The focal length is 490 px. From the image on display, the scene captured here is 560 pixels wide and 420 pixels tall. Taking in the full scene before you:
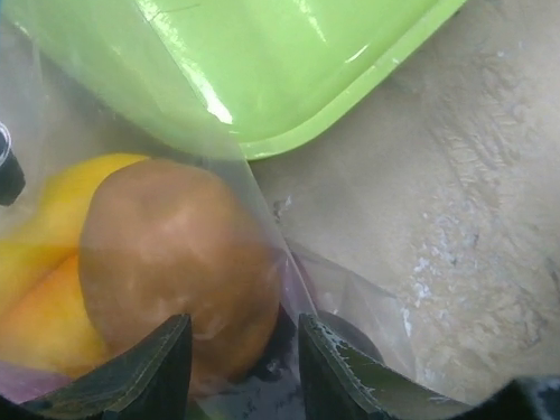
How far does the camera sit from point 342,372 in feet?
0.30

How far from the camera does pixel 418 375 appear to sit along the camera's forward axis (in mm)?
275

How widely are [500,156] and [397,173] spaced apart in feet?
0.20

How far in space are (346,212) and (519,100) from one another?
0.404 feet

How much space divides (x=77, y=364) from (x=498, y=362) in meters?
0.22

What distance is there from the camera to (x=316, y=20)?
0.969ft

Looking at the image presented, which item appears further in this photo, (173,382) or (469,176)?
(469,176)

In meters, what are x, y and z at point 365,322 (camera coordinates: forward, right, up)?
(0.278, 0.048, -0.063)

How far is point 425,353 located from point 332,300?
58 millimetres

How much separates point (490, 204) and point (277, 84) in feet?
0.47

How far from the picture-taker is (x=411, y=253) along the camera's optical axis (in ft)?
0.93

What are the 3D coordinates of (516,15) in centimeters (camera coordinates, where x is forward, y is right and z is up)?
(30.1, 14.4, 11.9)

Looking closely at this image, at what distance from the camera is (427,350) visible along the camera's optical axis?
27.6cm

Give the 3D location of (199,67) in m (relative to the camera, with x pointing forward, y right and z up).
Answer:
(0.291, -0.049, 0.086)

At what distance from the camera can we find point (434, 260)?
28.3cm

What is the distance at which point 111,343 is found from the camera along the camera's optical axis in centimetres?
16.8

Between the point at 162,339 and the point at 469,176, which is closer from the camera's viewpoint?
the point at 162,339

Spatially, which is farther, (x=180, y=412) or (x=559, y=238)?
(x=559, y=238)

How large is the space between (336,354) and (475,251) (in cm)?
20.6

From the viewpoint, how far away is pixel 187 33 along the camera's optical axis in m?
0.29

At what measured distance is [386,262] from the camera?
0.28m
